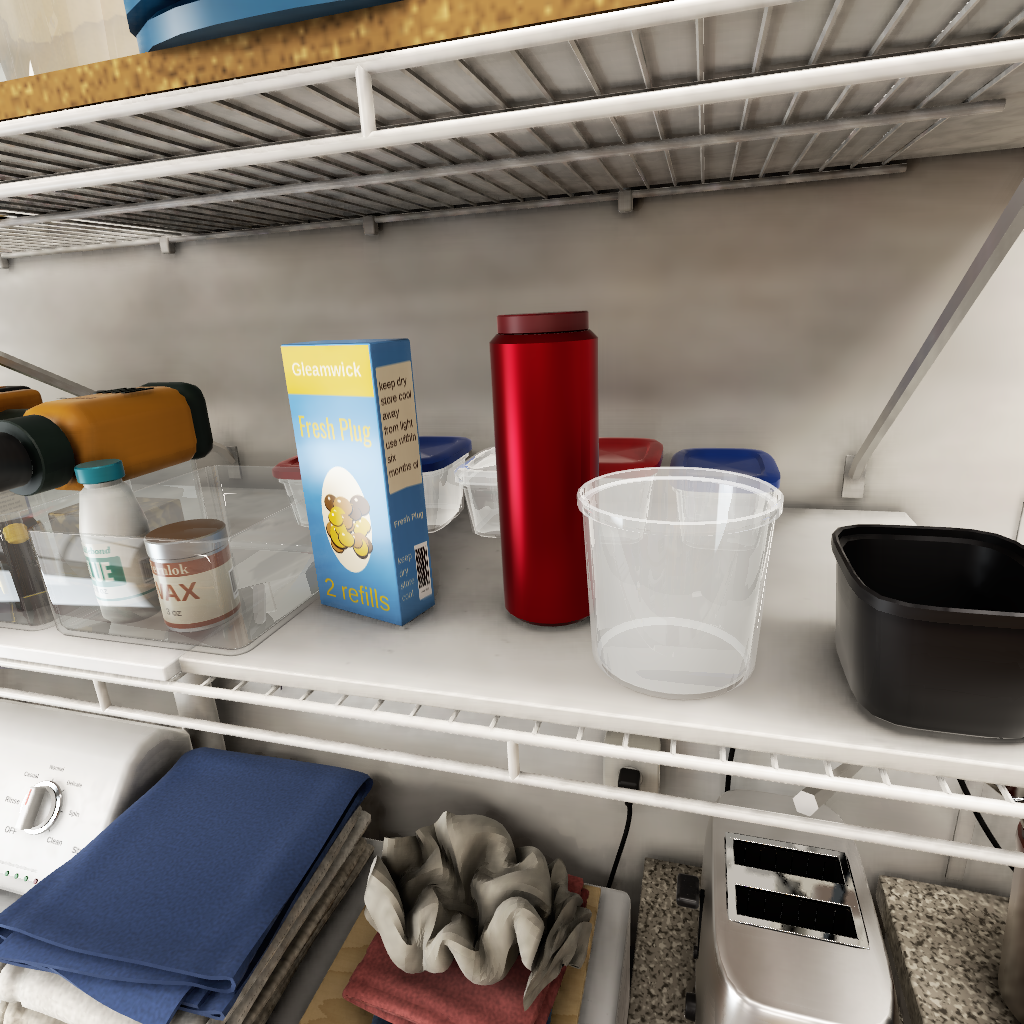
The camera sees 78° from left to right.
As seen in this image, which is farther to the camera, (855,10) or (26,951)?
(26,951)

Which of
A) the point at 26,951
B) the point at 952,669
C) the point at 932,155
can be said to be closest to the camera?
the point at 952,669

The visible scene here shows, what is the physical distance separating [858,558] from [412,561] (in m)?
0.296

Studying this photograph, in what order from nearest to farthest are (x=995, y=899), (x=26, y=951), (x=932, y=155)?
(x=932, y=155), (x=26, y=951), (x=995, y=899)

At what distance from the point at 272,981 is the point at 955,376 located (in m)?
0.903

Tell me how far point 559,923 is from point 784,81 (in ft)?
2.310

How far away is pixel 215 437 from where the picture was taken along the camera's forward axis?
2.810ft

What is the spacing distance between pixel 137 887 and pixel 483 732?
557 millimetres

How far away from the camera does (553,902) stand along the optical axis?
67.9 cm

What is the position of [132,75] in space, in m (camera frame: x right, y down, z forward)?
(-0.180, -0.207, 0.300)

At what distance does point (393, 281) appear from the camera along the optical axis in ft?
2.361

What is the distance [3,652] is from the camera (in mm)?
464

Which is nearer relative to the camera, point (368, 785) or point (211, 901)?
point (211, 901)

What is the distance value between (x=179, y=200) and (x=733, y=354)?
20.83 inches

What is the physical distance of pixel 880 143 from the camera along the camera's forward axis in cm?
47.3

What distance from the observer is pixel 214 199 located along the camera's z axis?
52.7cm

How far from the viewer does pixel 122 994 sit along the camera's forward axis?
57.2 centimetres

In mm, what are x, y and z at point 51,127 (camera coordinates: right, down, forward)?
(-234, -195, 321)

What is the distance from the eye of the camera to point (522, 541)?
42.9cm

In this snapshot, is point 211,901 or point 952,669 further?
point 211,901

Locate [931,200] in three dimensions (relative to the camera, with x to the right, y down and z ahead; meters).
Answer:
(0.372, -0.276, 0.560)

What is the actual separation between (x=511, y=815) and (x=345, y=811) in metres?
0.260

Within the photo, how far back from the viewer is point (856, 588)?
0.321 m
